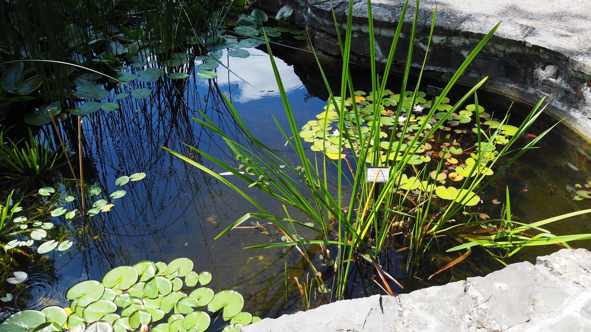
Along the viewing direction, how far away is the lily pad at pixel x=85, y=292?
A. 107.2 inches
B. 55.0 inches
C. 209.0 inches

B

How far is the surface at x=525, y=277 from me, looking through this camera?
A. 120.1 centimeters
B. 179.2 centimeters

A

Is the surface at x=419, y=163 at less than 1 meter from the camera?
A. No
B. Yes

A

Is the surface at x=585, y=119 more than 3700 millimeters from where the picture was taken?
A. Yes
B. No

B

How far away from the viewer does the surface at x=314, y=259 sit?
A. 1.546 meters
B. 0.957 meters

A

